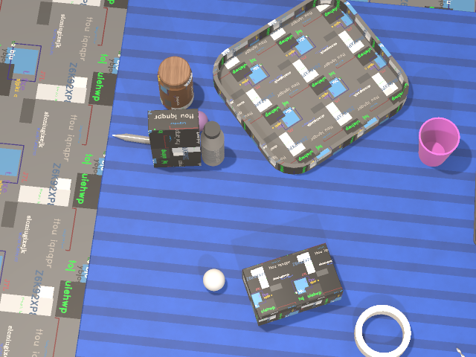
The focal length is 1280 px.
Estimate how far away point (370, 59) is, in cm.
247.7
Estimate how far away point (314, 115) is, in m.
2.436
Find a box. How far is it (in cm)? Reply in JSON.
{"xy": [175, 137], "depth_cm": 226.7}
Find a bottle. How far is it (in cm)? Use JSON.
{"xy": [212, 144], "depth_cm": 230.9}
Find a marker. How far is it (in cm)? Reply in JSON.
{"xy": [134, 137], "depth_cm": 240.7}
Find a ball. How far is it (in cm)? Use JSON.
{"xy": [213, 280], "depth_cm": 228.5}
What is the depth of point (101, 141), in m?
3.250
